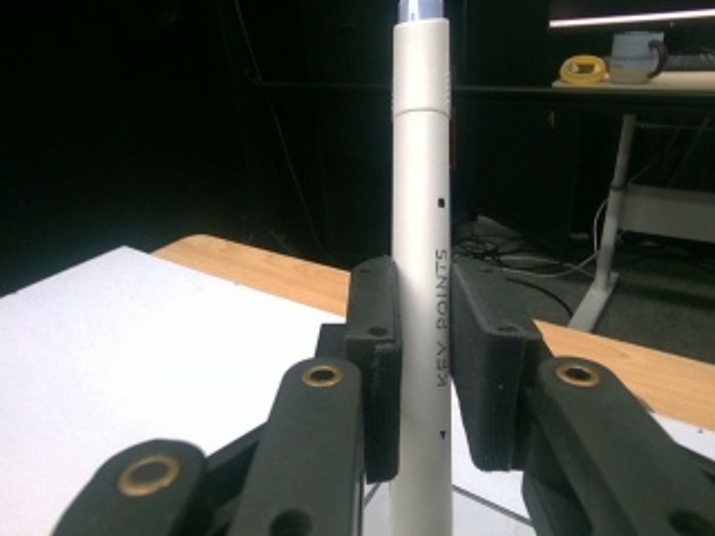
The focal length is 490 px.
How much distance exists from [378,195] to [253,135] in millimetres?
451

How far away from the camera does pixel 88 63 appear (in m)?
0.988

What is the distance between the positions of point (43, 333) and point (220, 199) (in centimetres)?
95.1

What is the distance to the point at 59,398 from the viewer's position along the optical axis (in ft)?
1.162

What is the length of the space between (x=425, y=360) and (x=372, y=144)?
1.475 m

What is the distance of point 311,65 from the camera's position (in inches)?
57.95

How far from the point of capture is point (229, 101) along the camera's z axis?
131.4 centimetres

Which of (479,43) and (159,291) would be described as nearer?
(159,291)

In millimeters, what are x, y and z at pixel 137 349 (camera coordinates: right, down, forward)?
(-180, 67, 402)

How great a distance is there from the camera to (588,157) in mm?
1719

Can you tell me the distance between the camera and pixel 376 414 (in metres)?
0.075

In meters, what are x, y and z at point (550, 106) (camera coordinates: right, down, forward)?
(0.394, -0.330, 0.973)

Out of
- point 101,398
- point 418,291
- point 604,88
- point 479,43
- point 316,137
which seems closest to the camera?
point 418,291

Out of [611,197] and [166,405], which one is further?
[611,197]

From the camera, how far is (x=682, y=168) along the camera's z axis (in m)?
1.551

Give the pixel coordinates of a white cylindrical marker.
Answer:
(423, 224)

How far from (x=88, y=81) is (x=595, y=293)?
1585mm

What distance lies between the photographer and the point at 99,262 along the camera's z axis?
55.8 centimetres
